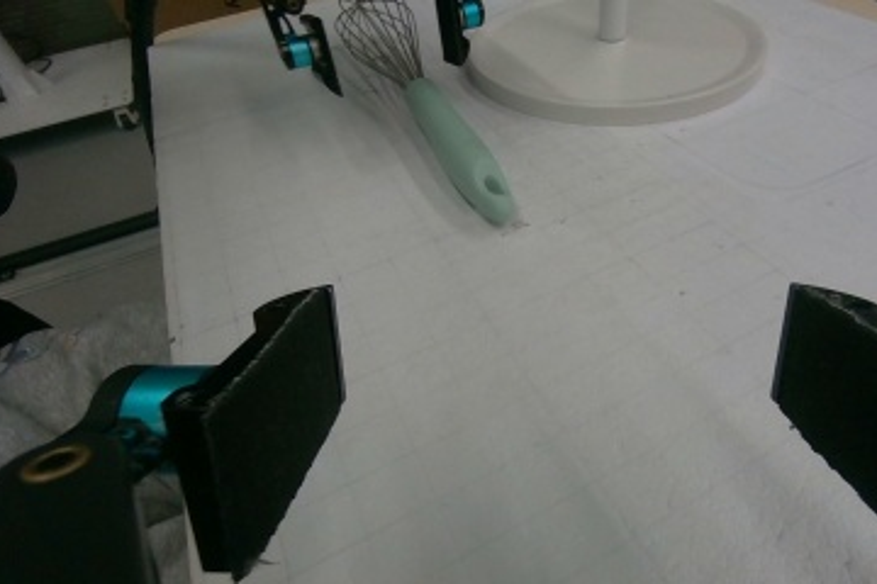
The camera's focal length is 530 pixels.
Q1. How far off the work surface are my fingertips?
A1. Approximately 3.1 in.

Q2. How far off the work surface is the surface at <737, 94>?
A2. Approximately 0.0 in.

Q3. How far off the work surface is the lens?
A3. Approximately 6.5 in.

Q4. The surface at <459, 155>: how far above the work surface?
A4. Approximately 0.8 in.

